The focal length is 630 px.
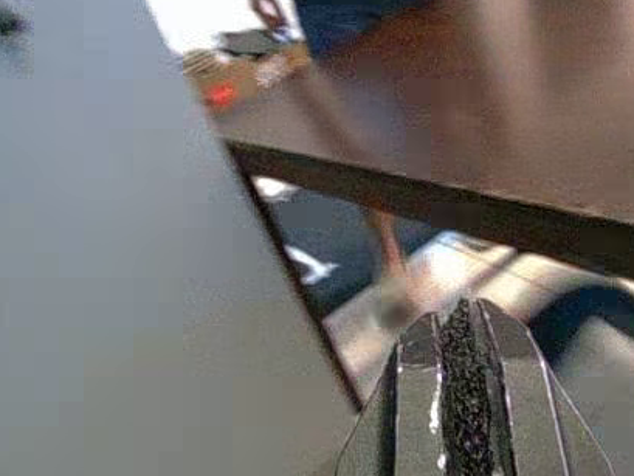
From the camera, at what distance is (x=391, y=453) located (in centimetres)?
7.3

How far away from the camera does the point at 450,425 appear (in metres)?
0.077

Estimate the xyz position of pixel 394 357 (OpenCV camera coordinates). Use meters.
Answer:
(0.011, 0.017, 0.089)

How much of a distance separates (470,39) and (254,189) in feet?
1.188

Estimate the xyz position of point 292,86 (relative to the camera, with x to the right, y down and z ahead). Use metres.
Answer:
(-0.036, -0.227, 0.959)

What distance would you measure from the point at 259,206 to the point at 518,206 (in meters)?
0.485

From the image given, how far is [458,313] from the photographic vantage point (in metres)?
0.100

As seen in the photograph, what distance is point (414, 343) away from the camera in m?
0.091

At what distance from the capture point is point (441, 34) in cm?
92.2

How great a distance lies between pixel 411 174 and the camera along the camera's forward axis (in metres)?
0.542

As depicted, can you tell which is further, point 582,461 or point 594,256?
point 594,256

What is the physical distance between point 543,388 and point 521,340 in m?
0.011

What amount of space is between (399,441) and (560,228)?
398mm

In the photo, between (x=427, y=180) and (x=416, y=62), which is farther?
(x=416, y=62)

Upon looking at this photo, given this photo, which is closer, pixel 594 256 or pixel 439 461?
pixel 439 461

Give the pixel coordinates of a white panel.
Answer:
(58,270)

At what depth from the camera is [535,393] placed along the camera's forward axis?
7.8 cm

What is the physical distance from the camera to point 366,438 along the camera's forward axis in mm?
76
